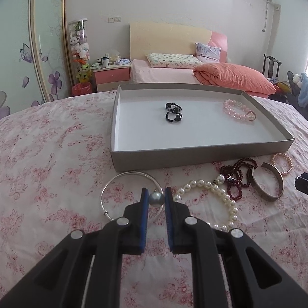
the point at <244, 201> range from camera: 154 millimeters
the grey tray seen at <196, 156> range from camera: 179 millimeters
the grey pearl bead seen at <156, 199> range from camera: 122 millimeters
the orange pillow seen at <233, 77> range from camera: 972 millimeters
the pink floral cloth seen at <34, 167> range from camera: 178 millimeters
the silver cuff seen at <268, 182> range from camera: 173 millimeters
